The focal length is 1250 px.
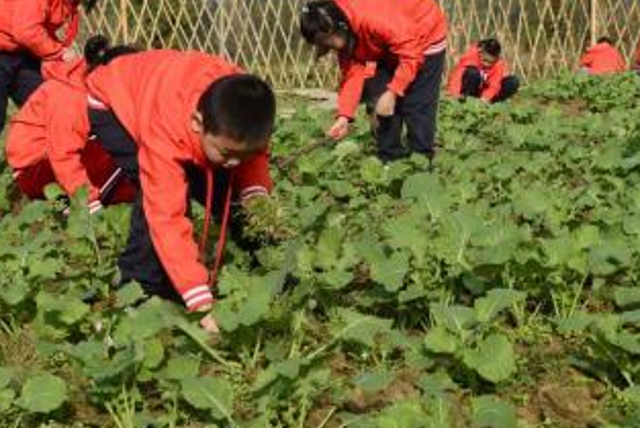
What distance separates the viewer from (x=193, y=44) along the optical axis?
16.2m

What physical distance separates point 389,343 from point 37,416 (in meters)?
0.92

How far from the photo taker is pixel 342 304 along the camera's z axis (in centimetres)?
397

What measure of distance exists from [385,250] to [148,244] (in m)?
0.78

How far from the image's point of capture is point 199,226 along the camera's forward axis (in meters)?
4.75

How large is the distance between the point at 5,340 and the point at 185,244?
2.07 ft

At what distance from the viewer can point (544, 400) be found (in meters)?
3.13

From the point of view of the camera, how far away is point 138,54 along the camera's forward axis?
4653 mm

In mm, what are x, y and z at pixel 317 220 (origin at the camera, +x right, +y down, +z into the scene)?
(-6, 23, 4884)

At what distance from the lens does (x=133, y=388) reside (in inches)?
121

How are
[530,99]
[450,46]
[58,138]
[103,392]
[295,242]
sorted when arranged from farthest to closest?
[450,46] → [530,99] → [58,138] → [295,242] → [103,392]

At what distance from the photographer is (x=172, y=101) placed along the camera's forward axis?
3892 millimetres

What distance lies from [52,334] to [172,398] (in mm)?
679

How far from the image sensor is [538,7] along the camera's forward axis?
16.9 meters

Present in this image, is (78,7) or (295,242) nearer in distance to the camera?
(295,242)

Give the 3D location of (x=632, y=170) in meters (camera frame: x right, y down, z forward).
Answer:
(1.58, -0.22, 6.22)

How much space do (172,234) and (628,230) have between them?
1601 mm

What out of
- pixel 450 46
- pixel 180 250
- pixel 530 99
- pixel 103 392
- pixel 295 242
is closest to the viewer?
pixel 103 392

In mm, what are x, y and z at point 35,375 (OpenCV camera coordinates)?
(-695, 396, 3149)

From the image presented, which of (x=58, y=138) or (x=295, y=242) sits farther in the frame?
(x=58, y=138)

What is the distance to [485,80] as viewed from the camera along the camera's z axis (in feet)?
40.2

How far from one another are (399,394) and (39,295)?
1143 mm
